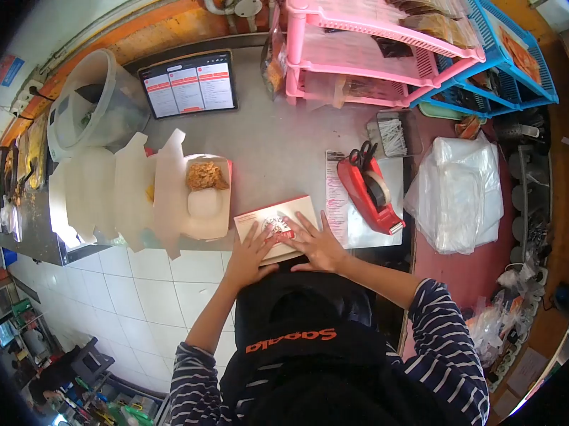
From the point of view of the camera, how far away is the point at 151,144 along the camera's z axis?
0.51m

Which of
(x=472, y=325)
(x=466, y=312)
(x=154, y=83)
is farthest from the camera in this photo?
(x=466, y=312)

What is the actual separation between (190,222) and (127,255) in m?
1.33

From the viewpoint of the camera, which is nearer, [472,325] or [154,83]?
[154,83]

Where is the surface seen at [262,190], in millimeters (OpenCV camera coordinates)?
(-55, -56, 547)

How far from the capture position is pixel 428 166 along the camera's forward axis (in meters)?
0.48

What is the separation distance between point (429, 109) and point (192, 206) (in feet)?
2.19

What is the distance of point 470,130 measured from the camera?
43.2 cm

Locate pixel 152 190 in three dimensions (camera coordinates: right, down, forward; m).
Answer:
(-0.299, -0.049, 0.428)

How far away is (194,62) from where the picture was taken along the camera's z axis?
14.84 inches

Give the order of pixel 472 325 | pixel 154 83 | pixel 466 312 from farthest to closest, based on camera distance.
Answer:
pixel 466 312, pixel 472 325, pixel 154 83

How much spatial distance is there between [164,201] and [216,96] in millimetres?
278

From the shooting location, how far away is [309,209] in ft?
1.56

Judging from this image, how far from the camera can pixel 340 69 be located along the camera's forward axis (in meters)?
0.31

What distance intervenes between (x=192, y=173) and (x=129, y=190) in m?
0.16

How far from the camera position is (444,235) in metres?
0.49

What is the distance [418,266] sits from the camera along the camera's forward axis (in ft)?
1.74

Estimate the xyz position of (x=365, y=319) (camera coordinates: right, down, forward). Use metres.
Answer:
(0.159, 0.215, 0.380)

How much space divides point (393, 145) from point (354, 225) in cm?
25.2

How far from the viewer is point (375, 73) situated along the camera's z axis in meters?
0.31

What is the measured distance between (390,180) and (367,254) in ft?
2.26

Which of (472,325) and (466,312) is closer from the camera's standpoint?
(472,325)
